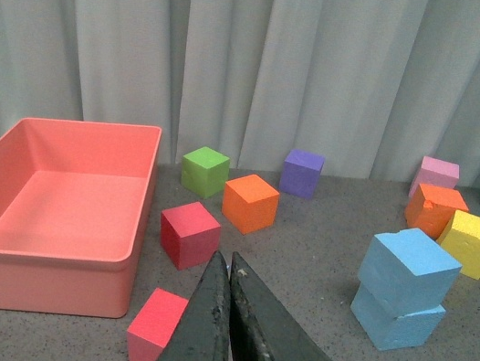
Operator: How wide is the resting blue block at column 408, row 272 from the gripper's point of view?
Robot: 0.089 m.
